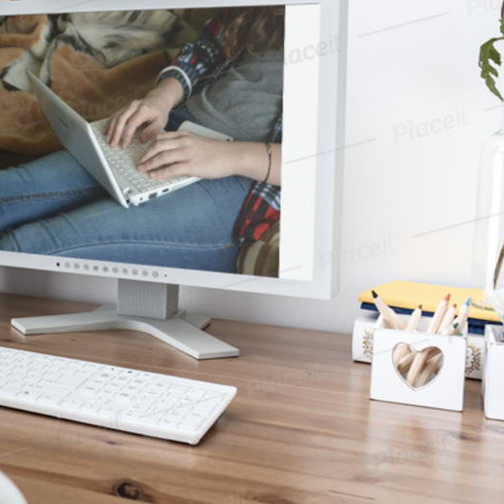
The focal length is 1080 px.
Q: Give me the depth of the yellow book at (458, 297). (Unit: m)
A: Somewhere near 1.22 m.
